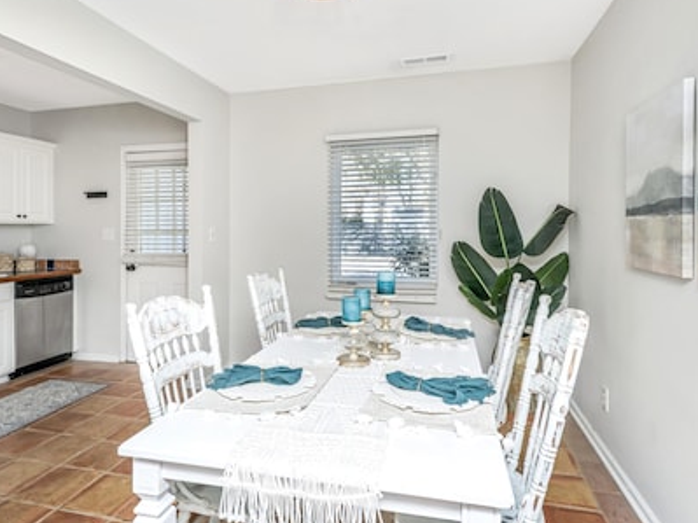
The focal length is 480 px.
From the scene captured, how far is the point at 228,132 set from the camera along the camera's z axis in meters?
4.29

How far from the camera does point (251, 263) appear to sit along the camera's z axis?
171 inches

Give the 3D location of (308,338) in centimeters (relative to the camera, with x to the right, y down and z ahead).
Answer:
(-22, 39, 245)

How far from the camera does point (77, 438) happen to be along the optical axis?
297cm

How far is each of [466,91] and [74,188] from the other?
3.89m

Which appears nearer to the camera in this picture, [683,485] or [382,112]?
[683,485]

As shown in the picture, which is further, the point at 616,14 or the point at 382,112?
the point at 382,112

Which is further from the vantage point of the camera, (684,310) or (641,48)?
(641,48)

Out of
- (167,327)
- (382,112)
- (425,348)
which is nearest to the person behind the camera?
(167,327)

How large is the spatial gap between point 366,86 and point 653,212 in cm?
254

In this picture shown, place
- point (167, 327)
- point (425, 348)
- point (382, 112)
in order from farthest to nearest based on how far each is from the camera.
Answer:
point (382, 112) → point (425, 348) → point (167, 327)

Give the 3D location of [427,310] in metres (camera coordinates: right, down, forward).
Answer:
(0.63, 0.39, 3.99)

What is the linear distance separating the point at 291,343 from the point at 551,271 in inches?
80.7

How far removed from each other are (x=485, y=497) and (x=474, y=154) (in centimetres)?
314

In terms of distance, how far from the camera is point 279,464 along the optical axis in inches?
47.3

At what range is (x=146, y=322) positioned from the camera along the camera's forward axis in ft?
5.54

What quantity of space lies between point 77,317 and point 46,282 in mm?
562

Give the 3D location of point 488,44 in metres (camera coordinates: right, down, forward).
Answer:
(0.95, -1.50, 3.28)

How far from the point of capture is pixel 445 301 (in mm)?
3961

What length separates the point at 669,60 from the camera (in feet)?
6.64

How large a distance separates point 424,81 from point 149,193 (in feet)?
9.21

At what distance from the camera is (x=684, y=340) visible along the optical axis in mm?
1940

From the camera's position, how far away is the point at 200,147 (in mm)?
3869
